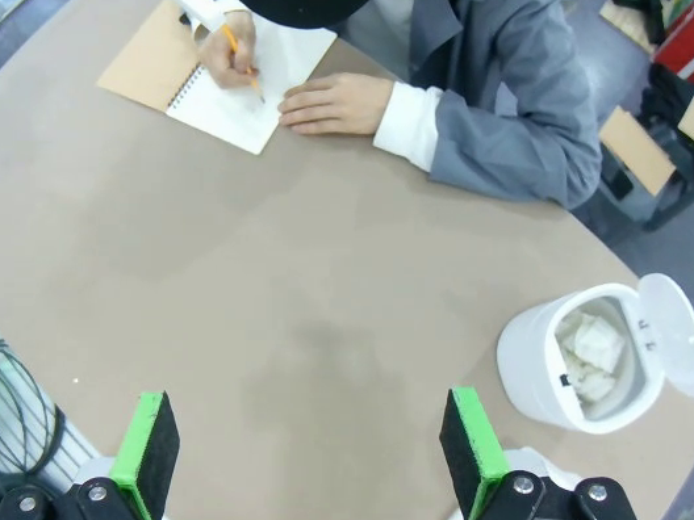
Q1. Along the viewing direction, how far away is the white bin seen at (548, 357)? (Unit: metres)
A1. Roughly 0.388 metres.

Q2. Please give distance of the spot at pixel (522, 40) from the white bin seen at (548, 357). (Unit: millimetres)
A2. Best guess: 348 millimetres.

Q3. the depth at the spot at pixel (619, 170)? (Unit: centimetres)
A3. Somewhere near 109.9 centimetres.

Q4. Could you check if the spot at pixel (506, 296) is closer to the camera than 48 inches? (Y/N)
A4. Y.

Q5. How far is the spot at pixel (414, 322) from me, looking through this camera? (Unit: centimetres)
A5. 52.6 centimetres.

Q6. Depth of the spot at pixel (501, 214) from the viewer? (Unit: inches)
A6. That's 21.9 inches.

